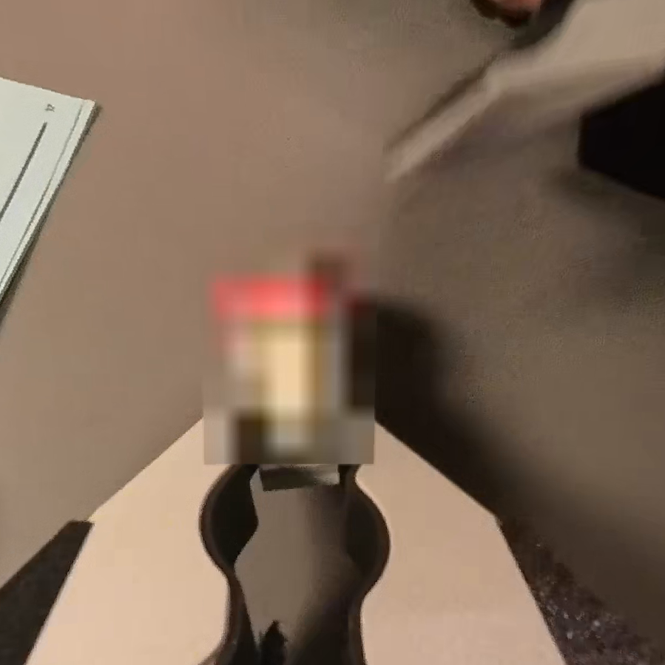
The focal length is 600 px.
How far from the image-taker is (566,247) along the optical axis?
0.227 metres

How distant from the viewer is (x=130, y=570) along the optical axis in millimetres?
78

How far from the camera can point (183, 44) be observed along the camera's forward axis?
24.3cm

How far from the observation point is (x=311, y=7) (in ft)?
0.881

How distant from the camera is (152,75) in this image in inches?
9.08

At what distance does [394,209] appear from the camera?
0.220 meters

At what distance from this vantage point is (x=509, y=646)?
6.9 cm

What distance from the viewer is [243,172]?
215 mm
